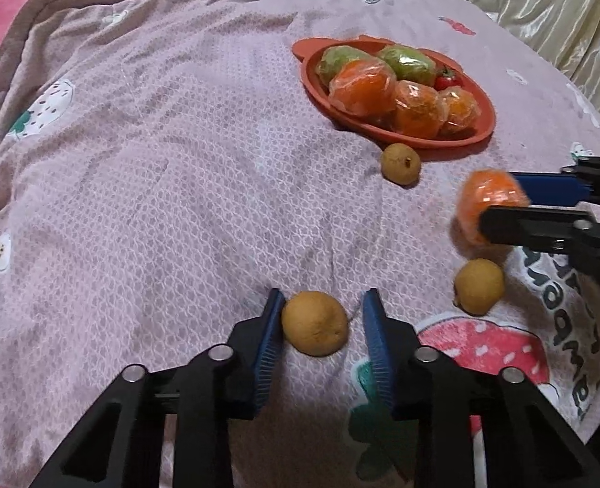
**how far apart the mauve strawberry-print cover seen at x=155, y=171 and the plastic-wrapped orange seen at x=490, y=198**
The mauve strawberry-print cover seen at x=155, y=171 and the plastic-wrapped orange seen at x=490, y=198 are 16.6 centimetres apart.

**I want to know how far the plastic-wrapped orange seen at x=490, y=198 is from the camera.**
The plastic-wrapped orange seen at x=490, y=198 appears at a camera distance of 11.3 centimetres.

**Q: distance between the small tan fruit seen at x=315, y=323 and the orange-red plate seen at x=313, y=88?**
The direct distance between the small tan fruit seen at x=315, y=323 and the orange-red plate seen at x=313, y=88 works out to 14.1 centimetres.

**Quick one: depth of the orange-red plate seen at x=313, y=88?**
The distance from the camera to the orange-red plate seen at x=313, y=88 comes out to 16.7 centimetres.

